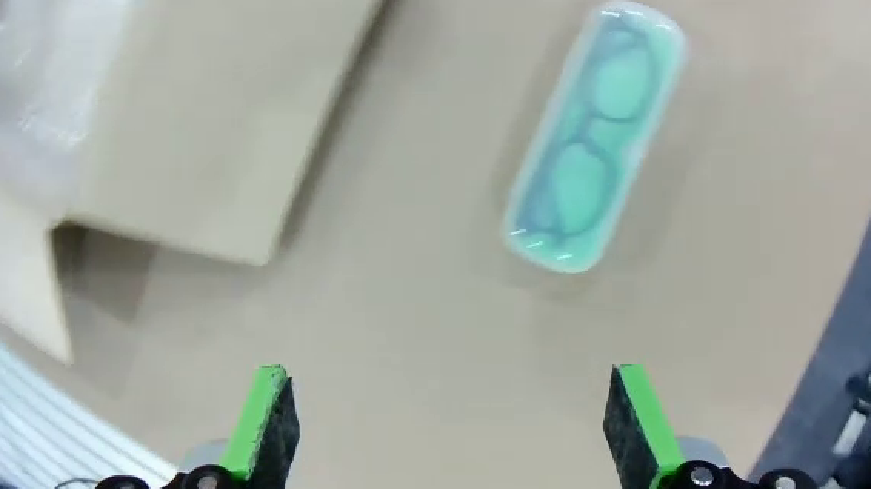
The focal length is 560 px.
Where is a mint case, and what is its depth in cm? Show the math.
Position in the image: (594, 137)
Edges: (543, 115), (644, 157)
Size in the image = sqrt((644 - 543)^2 + (157 - 115)^2) = 109 px
Physical size ≈ 6.5 cm
Depth = focal length * physical size / size in the image = 560 * 6.5 / 109 = 33.4 cm
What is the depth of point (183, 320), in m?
0.347
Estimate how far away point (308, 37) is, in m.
0.285
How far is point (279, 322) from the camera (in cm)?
34.5
